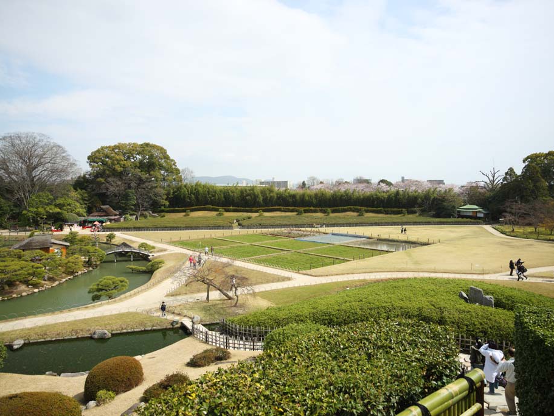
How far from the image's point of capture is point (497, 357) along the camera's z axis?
8341 millimetres

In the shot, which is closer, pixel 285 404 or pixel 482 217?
pixel 285 404

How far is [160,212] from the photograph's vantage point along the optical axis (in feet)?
227

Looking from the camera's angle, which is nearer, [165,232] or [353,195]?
[165,232]

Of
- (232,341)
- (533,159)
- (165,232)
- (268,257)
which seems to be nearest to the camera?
(232,341)

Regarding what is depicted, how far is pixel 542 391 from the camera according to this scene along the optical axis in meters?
5.77

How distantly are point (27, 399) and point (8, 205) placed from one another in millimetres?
59615

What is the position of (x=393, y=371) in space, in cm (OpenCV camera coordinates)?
(175, 246, 520)

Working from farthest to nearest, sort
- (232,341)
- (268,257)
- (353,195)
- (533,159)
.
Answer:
1. (353,195)
2. (533,159)
3. (268,257)
4. (232,341)

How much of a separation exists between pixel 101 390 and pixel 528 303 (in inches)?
648

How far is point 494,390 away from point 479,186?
3026 inches

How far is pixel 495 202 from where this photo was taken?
6035cm

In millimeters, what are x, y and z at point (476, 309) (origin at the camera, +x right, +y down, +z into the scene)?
(7806, 3958, 13620)

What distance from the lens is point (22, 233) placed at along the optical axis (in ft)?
165

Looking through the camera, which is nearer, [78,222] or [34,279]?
[34,279]

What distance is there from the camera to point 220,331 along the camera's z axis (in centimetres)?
1650

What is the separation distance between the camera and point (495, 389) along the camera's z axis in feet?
28.6

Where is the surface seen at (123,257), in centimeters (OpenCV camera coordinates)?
(-1711, 557, 3812)

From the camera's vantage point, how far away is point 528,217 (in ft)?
162

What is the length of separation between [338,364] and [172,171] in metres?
71.1

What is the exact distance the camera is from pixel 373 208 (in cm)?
7355

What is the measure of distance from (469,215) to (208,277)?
5617 cm

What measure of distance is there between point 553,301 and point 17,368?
22.8 meters
